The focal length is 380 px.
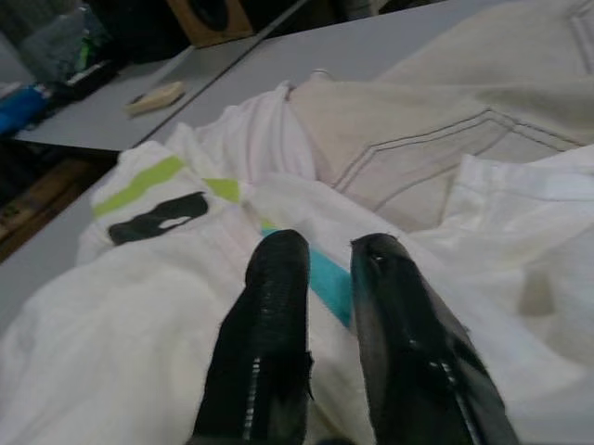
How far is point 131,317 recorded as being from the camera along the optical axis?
14.8 centimetres

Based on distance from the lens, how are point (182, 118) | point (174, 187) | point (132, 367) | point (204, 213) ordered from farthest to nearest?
1. point (182, 118)
2. point (174, 187)
3. point (204, 213)
4. point (132, 367)

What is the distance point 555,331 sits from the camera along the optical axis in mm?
108

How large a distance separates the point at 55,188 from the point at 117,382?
1.17 meters

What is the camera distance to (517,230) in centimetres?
14.4

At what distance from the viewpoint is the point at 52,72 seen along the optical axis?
1038mm

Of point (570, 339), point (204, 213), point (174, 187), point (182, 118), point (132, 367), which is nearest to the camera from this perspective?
point (570, 339)

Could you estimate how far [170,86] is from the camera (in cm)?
60.4

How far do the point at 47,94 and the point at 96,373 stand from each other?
1.16 metres

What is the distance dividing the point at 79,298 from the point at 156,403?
0.07 m

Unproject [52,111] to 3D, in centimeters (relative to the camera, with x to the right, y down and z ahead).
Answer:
(-66.0, -31.3, 99.1)

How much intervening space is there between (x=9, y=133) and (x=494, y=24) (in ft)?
3.87

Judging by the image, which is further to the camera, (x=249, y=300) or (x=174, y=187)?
(x=174, y=187)

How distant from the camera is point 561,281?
0.12 metres

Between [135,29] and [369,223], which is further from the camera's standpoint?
[135,29]

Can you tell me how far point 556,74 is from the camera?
0.21 m

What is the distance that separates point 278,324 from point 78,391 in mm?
108

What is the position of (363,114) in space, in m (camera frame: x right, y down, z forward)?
(0.043, -0.077, 0.253)

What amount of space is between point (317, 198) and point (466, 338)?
13.1cm

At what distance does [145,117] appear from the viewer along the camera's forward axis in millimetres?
599

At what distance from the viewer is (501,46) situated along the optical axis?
9.28 inches

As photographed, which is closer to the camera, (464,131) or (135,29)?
(464,131)

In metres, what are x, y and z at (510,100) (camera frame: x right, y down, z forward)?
(0.120, -0.074, 0.213)
